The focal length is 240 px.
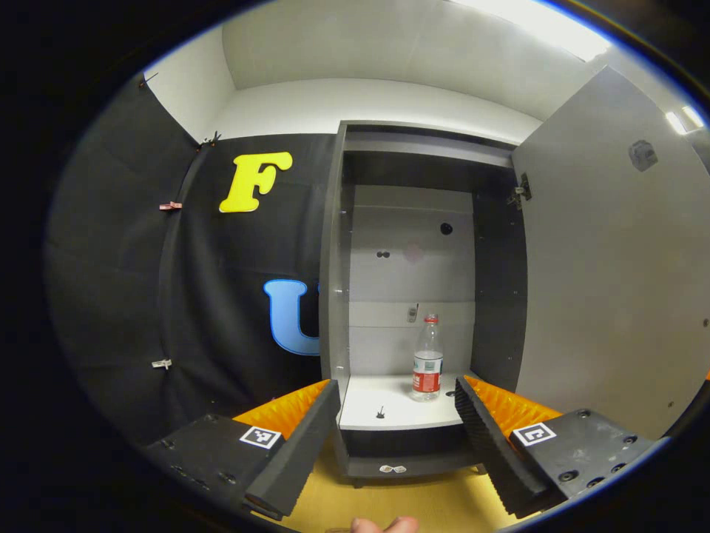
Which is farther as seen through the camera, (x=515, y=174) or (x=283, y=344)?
(x=283, y=344)

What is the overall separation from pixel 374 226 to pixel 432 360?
1.382 ft

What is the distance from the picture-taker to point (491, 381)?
0.435 meters

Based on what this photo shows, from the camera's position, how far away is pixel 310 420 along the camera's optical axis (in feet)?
0.304

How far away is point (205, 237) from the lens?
816 millimetres

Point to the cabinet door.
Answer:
(617,281)

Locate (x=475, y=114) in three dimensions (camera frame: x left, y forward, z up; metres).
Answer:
(-0.631, 0.941, 0.990)

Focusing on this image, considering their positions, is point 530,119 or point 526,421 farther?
point 530,119

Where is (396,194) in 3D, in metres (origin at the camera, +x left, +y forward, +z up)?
(-0.115, 0.656, 0.240)

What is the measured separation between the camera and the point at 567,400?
18.0 centimetres

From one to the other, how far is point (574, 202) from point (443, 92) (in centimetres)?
129.9

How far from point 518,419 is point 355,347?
0.582m

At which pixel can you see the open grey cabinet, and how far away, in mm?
(410, 170), 501 mm

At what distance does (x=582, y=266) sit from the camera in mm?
211

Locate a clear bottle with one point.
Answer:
(427, 360)

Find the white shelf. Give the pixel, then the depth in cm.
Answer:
(381, 406), 41.8 cm

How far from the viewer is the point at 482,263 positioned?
56.8 cm

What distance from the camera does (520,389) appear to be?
0.308m

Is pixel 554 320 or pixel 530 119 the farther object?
pixel 530 119

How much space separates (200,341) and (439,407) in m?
0.901

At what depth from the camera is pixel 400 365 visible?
60.4cm
